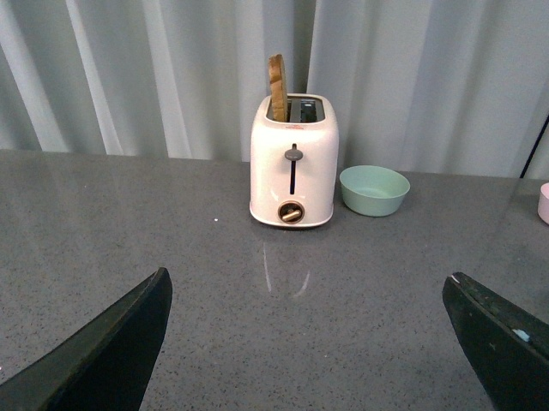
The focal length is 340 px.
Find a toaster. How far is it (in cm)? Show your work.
Position in the image: (292, 153)
Endpoints: (250, 160), (336, 161)
Size in pixels = sqrt((336 - 250)**2 + (161 - 160)**2) = 86 px
True size ~ 12.2 cm
Distance from the camera = focal length * true size / size in pixels = 340 * 12.2 / 86 = 48.2 cm
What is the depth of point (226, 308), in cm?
40.8
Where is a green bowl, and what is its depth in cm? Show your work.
Position in the image: (371, 186)
Endpoints: (342, 190), (408, 190)
Size in pixels = 408 - 342 = 66 px
True size ~ 11.6 cm
Distance from the camera = focal length * true size / size in pixels = 340 * 11.6 / 66 = 59.8 cm
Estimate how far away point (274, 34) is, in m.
0.603
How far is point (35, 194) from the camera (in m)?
0.642
